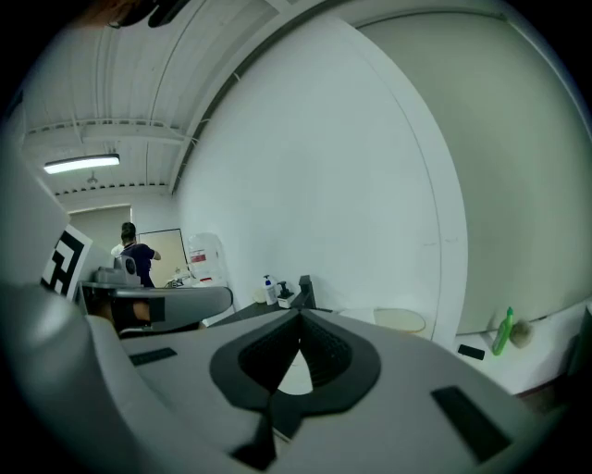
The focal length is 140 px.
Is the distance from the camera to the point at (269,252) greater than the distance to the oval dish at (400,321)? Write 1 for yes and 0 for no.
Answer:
1
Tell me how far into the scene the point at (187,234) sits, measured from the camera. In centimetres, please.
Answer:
Approx. 210.1 centimetres
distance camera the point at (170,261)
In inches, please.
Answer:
Approx. 88.1 inches
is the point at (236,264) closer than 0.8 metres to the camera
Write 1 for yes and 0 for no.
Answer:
0
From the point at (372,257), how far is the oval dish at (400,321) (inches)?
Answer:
Approx. 9.4 inches
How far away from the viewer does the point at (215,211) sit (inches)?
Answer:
Approx. 46.4 inches
